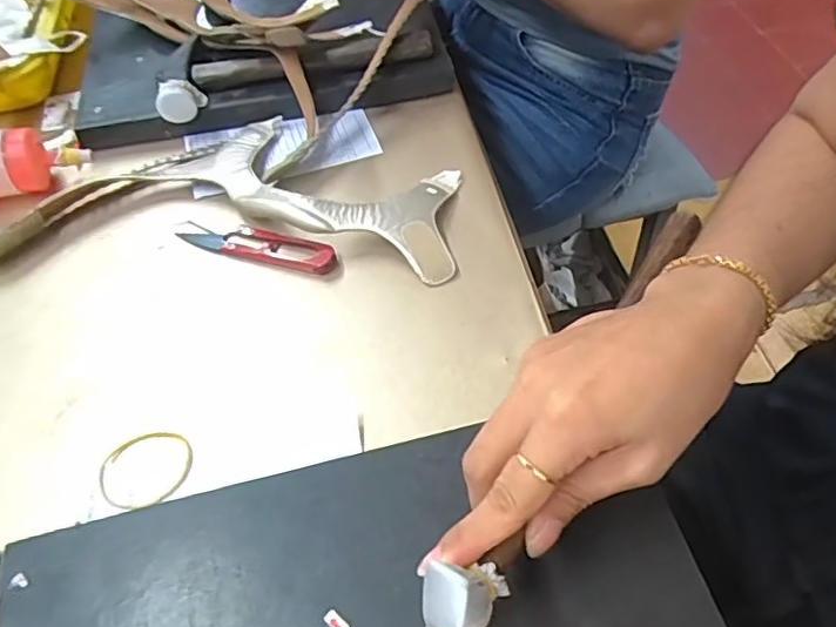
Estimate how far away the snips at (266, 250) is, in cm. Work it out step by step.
Edge pixels: (177, 231), (337, 265)
Real size ≈ 11.2 cm
Apparent size = √((337 − 177)² + (265 − 231)²) = 164 px
Focal length ≈ 660 px
Depth = focal length × real size ÷ apparent size = 660 × 11.2 ÷ 164 = 45.1 cm
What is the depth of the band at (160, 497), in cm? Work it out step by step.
Edge pixels: (98, 471), (191, 471)
Real size ≈ 5.0 cm
Apparent size = 191 − 98 = 93 px
Depth = focal length × real size ÷ apparent size = 660 × 5.0 ÷ 93 = 35.5 cm
